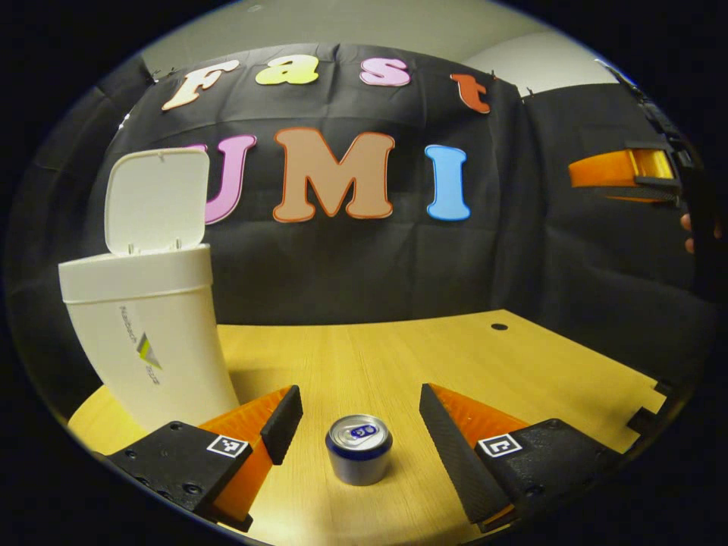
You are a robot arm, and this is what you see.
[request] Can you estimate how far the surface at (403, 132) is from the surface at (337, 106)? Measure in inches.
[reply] 8.9 inches
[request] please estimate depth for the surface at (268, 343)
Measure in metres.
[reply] 0.557 metres
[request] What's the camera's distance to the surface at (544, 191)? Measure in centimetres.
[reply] 58.4 centimetres
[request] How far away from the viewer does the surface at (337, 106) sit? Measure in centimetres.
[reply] 55.8 centimetres
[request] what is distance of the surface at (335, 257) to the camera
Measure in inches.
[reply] 25.6 inches
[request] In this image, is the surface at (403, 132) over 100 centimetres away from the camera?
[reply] nope
